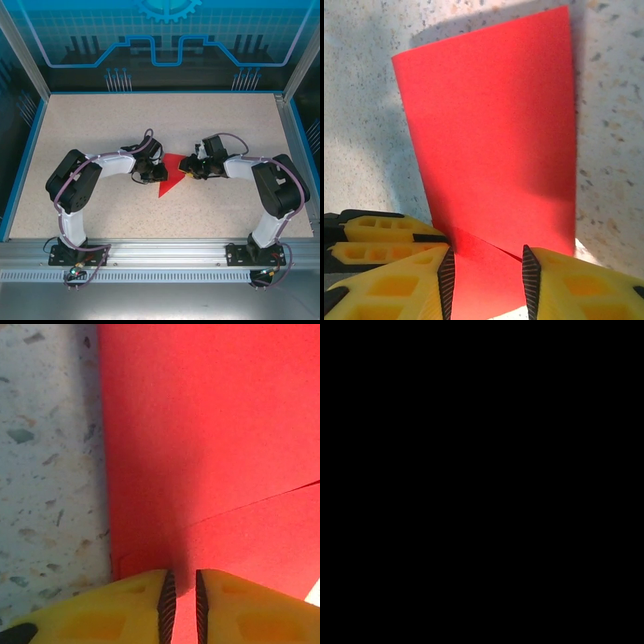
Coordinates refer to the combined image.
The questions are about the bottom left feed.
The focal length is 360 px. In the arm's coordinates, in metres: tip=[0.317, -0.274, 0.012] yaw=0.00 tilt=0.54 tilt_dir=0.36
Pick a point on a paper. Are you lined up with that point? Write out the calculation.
Paper: pixel (253, 369)
Spot straight below the gripper: (177, 580)
Gap right in the picture ≈ 0.020 m
Gap up in the picture ≈ 0.054 m
Picture right, in the arm's axes = (cos(yaw), sin(yaw)) = (cos(0.00), sin(0.00)) = (1.000, 0.000)
Picture up, in the arm's axes = (-sin(yaw), cos(yaw)) = (0.000, 1.000)
Move = gap right * picture right + gap up * picture up = 0.020 * (1.000, 0.000) + 0.054 * (0.000, 1.000) = (0.020, 0.054) m
Goal = tip + move = (0.317, -0.274) + (0.020, 0.054) = (0.337, -0.220) m
Length of the move = sqrt(0.020^2 + 0.054^2) = 0.058 m
Lined up (within 0.02 m)? 0.058 >= 0.02, so no
